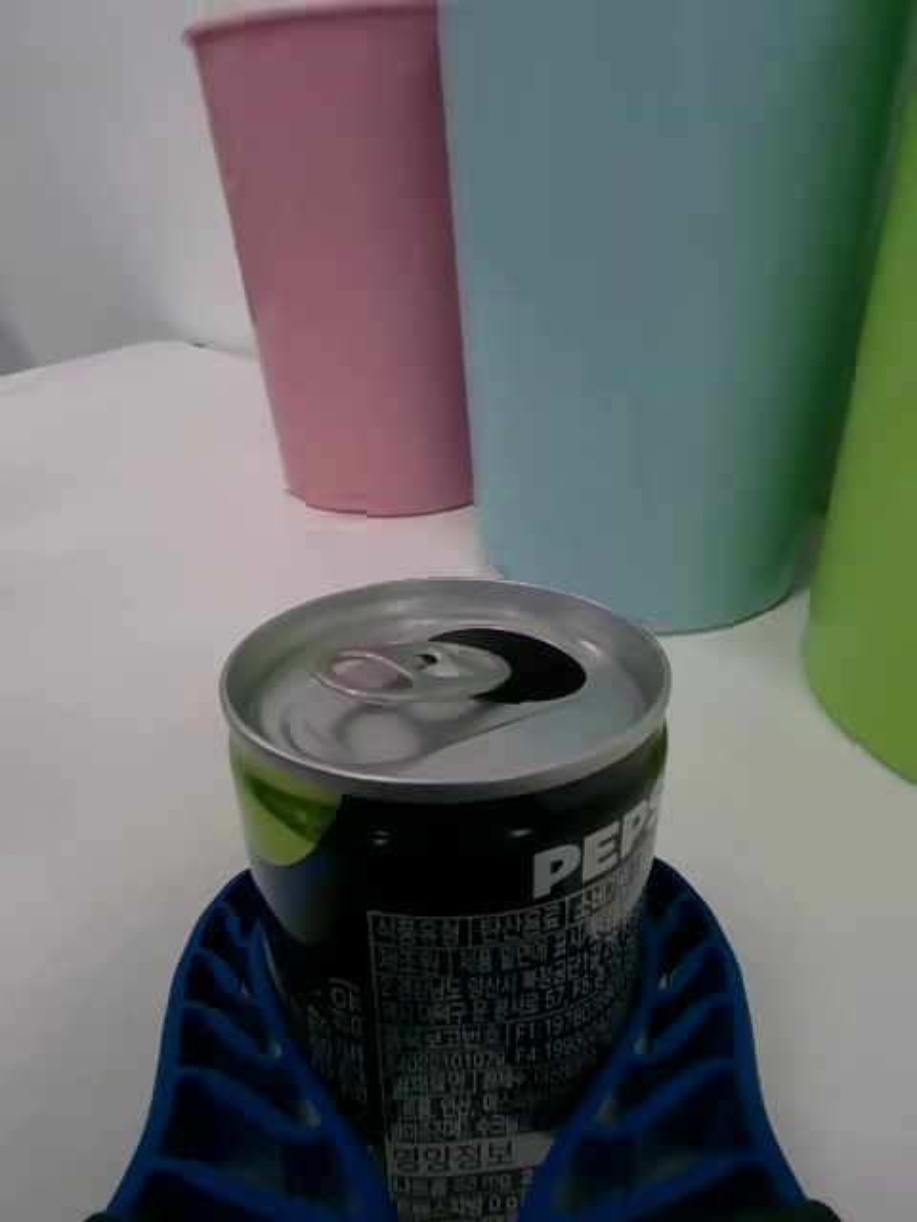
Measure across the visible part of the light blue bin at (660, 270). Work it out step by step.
Actual span ≈ 13.4 cm
Edges: (463, 315), (856, 315)
Span in pixels = 856 - 463 = 393 px
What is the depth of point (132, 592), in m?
0.357
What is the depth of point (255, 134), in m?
0.312
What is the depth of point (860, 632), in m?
0.232
